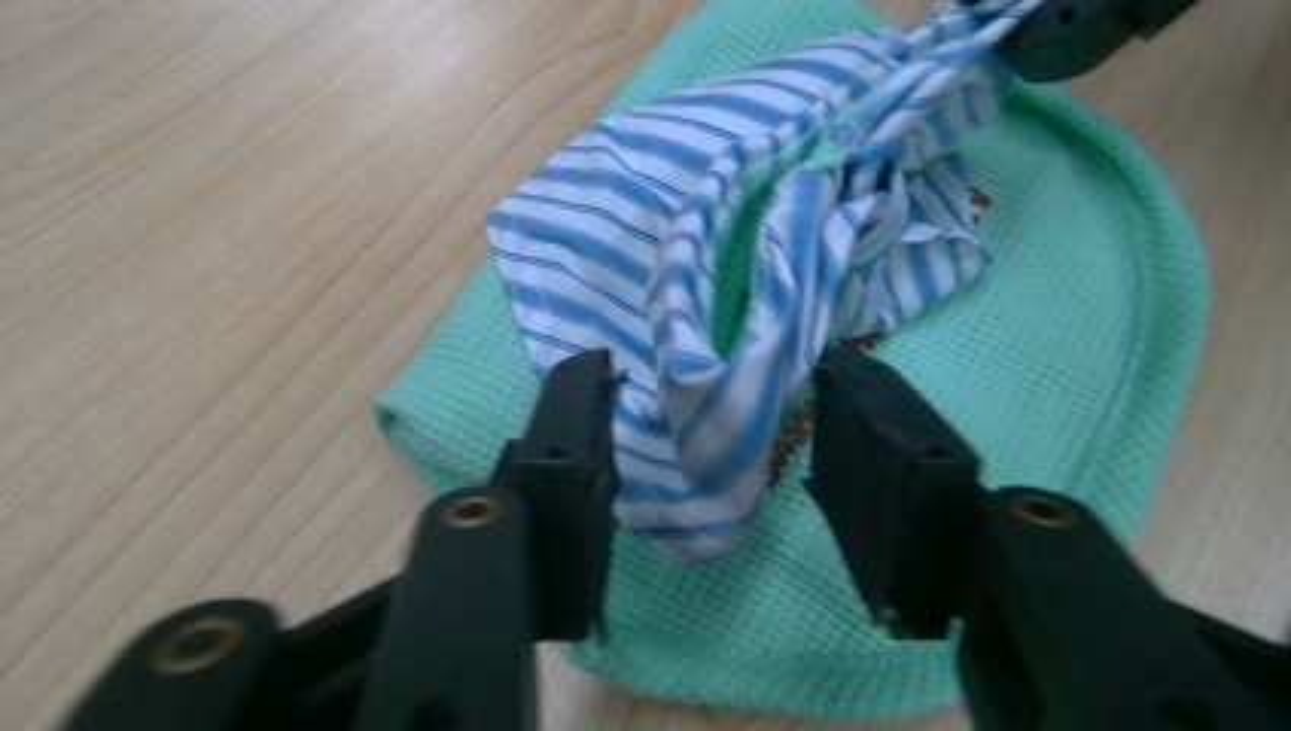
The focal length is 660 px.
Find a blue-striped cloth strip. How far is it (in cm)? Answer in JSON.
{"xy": [832, 129], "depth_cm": 13.1}
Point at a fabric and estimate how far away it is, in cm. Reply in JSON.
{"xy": [1051, 357], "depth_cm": 15.3}
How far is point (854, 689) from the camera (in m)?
0.120
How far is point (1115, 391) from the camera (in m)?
0.149
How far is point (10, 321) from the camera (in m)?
0.164
